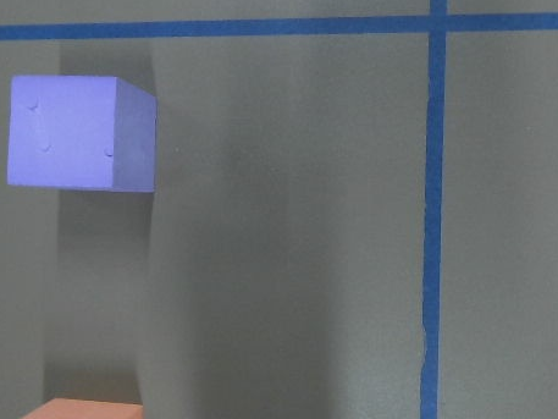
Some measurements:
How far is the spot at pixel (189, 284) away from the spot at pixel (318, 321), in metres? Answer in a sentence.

The Euclidean distance from the spot at pixel (189, 284) to the spot at pixel (318, 321) measures 0.084 metres.

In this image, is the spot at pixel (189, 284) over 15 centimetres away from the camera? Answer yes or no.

yes

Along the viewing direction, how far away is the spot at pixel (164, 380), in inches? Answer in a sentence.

The spot at pixel (164, 380) is at a depth of 14.2 inches.

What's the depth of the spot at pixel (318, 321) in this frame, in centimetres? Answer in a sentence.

The spot at pixel (318, 321) sits 34.6 centimetres from the camera.

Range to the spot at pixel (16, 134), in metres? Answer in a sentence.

In camera coordinates, the spot at pixel (16, 134) has a depth of 0.311 metres.

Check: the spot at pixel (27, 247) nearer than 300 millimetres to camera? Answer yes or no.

no

